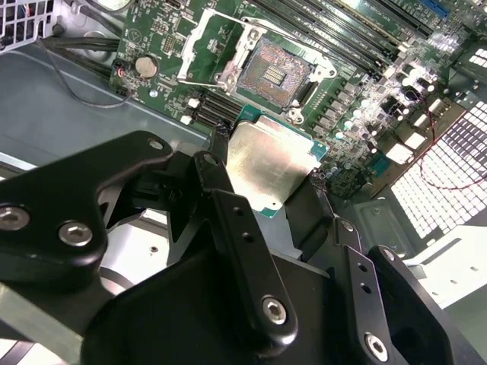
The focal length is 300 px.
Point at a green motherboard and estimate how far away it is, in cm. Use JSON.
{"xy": [345, 70], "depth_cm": 28.8}
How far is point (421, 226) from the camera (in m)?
0.268
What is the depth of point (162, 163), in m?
0.102
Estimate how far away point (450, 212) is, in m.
0.247
